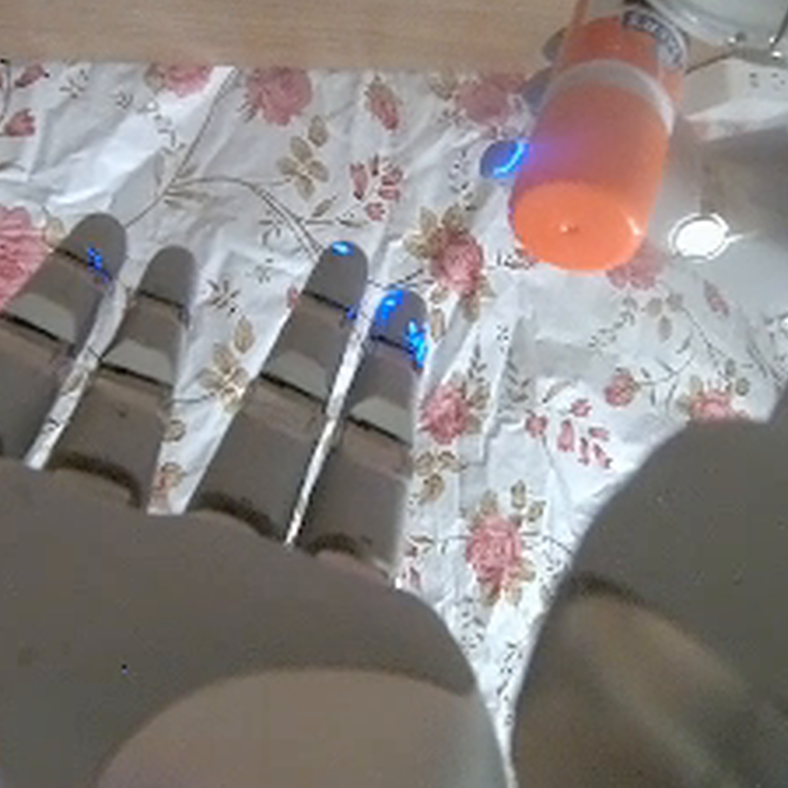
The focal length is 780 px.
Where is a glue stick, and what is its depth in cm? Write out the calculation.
Location: (597, 159)
Edges: (561, 42), (680, 82)
Apparent span = √((680 - 561)² + (82 - 42)²) = 126 px
Real span ≈ 2.5 cm
Depth = focal length × real span / apparent span = 780 × 2.5 / 126 = 15.5 cm
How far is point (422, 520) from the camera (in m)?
0.672
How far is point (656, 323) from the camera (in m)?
0.757
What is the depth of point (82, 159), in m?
0.603
